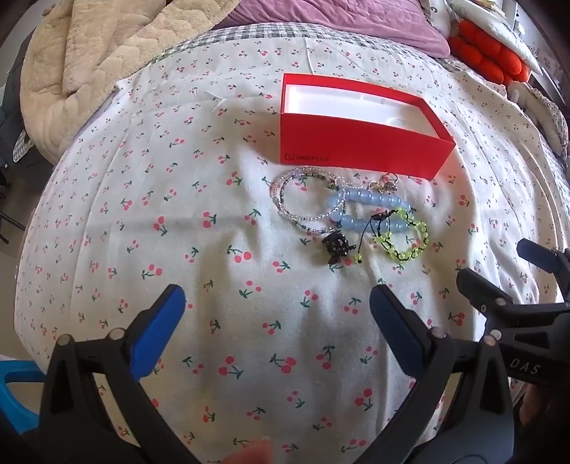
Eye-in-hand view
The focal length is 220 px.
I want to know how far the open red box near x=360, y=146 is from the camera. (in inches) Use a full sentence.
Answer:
In camera coordinates, the open red box near x=360, y=146 has a depth of 7.1 inches.
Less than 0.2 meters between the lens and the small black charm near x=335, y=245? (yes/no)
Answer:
yes
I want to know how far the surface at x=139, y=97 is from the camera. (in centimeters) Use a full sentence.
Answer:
In camera coordinates, the surface at x=139, y=97 has a depth of 31.1 centimeters.
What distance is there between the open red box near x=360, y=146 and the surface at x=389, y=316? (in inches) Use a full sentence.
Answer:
The 3D distance between the open red box near x=360, y=146 and the surface at x=389, y=316 comes to 6.0 inches.
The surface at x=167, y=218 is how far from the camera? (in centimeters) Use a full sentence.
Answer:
Along the camera's viewing axis, the surface at x=167, y=218 is 17.7 centimeters out.
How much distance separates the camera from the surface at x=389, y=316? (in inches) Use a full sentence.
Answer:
The surface at x=389, y=316 sits 3.2 inches from the camera.
